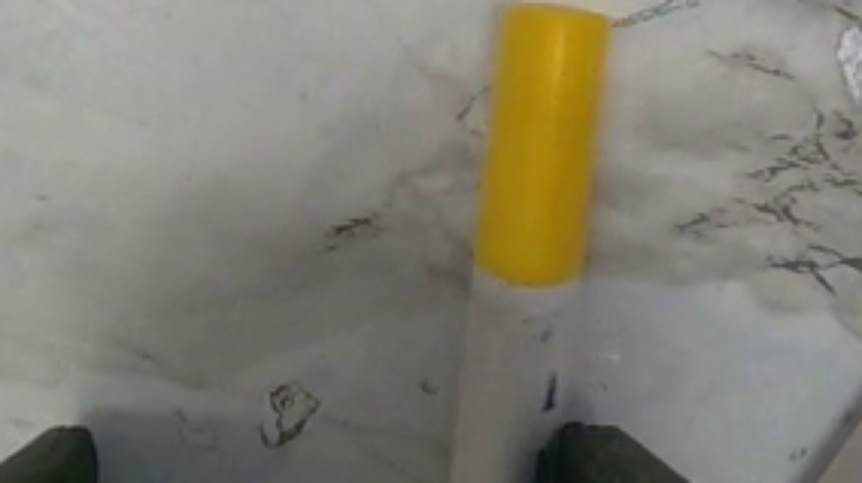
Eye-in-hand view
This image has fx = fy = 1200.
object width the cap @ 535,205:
1 centimeter.
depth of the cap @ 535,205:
14 centimeters.
